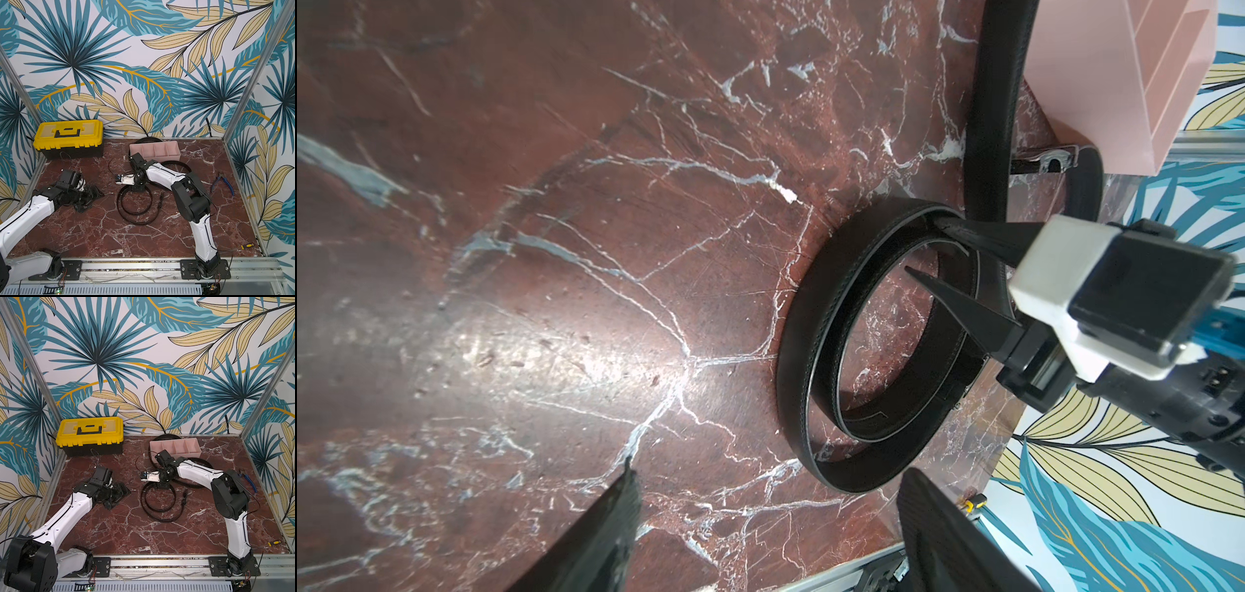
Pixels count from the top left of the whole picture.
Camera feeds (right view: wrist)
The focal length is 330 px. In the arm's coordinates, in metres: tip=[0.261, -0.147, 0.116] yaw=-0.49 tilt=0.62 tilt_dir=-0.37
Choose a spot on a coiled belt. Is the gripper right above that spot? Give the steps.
Coiled belt: at (799, 359)
Where the gripper would land: (657, 334)
Offset right in the picture ≈ 0.076 m
Offset up in the picture ≈ -0.030 m
Picture right, in the arm's axes = (cos(yaw), sin(yaw)) = (cos(-0.49), sin(-0.49)) = (0.882, -0.471)
Picture up, in the arm's axes = (-sin(yaw), cos(yaw)) = (0.471, 0.882)
Move = offset right * picture right + offset up * picture up = 0.076 * (0.882, -0.471) + (-0.030) * (0.471, 0.882) = (0.053, -0.062) m
New position = tip + move = (0.261, -0.147) + (0.053, -0.062) = (0.314, -0.209) m
Length of the move = sqrt(0.053^2 + (-0.062)^2) = 0.082 m
Lined up (within 0.02 m)? 0.082 >= 0.02, so no
